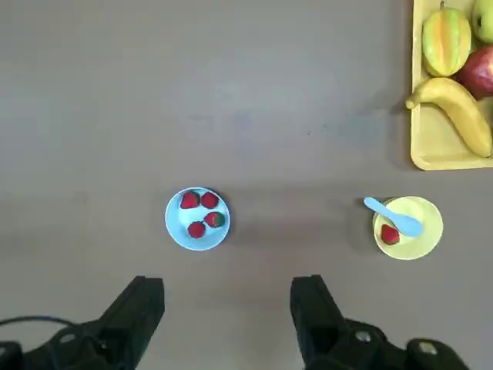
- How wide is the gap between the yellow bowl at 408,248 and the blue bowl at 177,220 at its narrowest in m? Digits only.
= 0.261
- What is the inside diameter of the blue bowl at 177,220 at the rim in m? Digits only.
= 0.111
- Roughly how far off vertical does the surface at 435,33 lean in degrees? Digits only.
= 61
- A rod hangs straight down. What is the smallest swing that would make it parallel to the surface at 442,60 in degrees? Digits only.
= 55
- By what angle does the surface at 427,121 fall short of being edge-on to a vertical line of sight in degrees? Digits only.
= 89
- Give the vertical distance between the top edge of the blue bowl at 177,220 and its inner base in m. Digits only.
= 0.033
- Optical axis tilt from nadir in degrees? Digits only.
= 10
